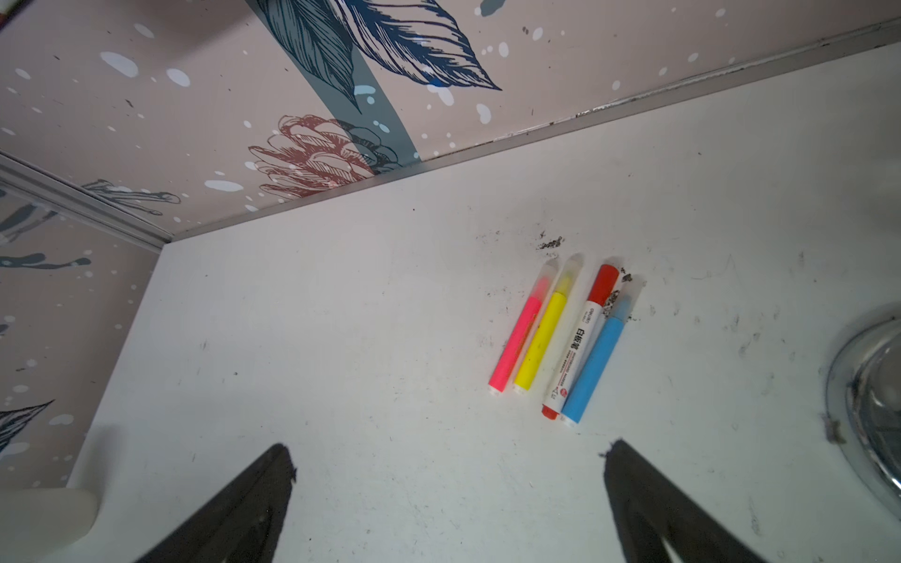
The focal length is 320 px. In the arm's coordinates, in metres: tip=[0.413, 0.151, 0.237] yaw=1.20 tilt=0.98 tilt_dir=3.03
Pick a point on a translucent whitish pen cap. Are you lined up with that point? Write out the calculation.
Translucent whitish pen cap: pixel (574, 264)
Where the gripper would land if lowered vertically: (537, 453)
Error right in the picture ≈ 0.058 m
Error up in the picture ≈ 0.163 m
Picture right, in the arm's axes = (cos(yaw), sin(yaw)) = (cos(1.20), sin(1.20)) = (0.362, 0.932)
Picture up, in the arm's axes = (-sin(yaw), cos(yaw)) = (-0.932, 0.362)
Move = error right · picture right + error up · picture up = 0.058 · (0.362, 0.932) + 0.163 · (-0.932, 0.362) = (-0.131, 0.113) m
Target = tip + move = (0.413, 0.151) + (-0.131, 0.113) = (0.282, 0.264) m
Length of the move = √((-0.131)² + 0.113²) = 0.173 m
Lined up (within 0.02 m)? 0.173 ≥ 0.02, so no
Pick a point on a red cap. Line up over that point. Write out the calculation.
Red cap: pixel (605, 280)
Where the gripper would land if lowered vertically: (537, 453)
Error right in the picture ≈ 0.082 m
Error up in the picture ≈ 0.138 m
Picture right, in the arm's axes = (cos(yaw), sin(yaw)) = (cos(1.20), sin(1.20)) = (0.362, 0.932)
Picture up, in the arm's axes = (-sin(yaw), cos(yaw)) = (-0.932, 0.362)
Move = error right · picture right + error up · picture up = 0.082 · (0.362, 0.932) + 0.138 · (-0.932, 0.362) = (-0.099, 0.126) m
Target = tip + move = (0.413, 0.151) + (-0.099, 0.126) = (0.314, 0.277) m
Length of the move = √((-0.099)² + 0.126²) = 0.160 m
Already lined up (within 0.02 m)? 0.160 ≥ 0.02, so no
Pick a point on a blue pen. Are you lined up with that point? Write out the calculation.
Blue pen: pixel (583, 388)
Where the gripper would land if lowered vertically: (537, 453)
Error right in the picture ≈ 0.047 m
Error up in the picture ≈ 0.048 m
Picture right, in the arm's axes = (cos(yaw), sin(yaw)) = (cos(1.20), sin(1.20)) = (0.362, 0.932)
Picture up, in the arm's axes = (-sin(yaw), cos(yaw)) = (-0.932, 0.362)
Move = error right · picture right + error up · picture up = 0.047 · (0.362, 0.932) + 0.048 · (-0.932, 0.362) = (-0.028, 0.061) m
Target = tip + move = (0.413, 0.151) + (-0.028, 0.061) = (0.385, 0.212) m
Length of the move = √((-0.028)² + 0.061²) = 0.067 m
Lined up (within 0.02 m)? 0.067 ≥ 0.02, so no
